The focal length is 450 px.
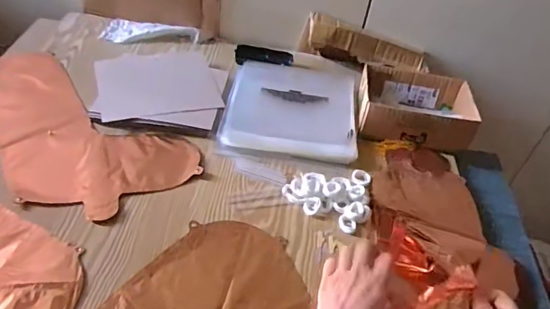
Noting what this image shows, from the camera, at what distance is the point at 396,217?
0.64m

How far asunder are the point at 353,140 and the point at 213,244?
0.29 meters

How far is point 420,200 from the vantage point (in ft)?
2.18

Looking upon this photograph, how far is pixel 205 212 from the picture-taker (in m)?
0.61

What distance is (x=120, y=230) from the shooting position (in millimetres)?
578

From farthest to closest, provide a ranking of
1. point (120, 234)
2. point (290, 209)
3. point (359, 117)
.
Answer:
point (359, 117)
point (290, 209)
point (120, 234)

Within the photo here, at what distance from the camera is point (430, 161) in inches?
28.22

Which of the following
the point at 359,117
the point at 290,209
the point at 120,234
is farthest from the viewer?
the point at 359,117

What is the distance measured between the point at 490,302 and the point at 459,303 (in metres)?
0.04

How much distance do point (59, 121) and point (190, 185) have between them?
0.26 meters

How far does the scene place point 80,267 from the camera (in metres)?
0.54

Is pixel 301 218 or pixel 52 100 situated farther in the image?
pixel 52 100

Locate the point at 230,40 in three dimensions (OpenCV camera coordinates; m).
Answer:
(-0.092, -0.238, 0.933)

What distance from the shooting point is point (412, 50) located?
0.93 m

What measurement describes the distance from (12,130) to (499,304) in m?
0.71

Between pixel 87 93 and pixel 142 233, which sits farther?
pixel 87 93

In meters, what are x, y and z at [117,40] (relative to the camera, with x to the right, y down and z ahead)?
(-0.315, -0.229, 0.897)

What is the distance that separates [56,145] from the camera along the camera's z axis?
26.76 inches

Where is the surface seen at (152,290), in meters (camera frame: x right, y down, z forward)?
(-0.144, 0.160, 0.525)

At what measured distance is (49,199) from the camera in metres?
0.60

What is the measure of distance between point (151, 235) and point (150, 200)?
61 mm

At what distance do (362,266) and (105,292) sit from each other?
11.67 inches
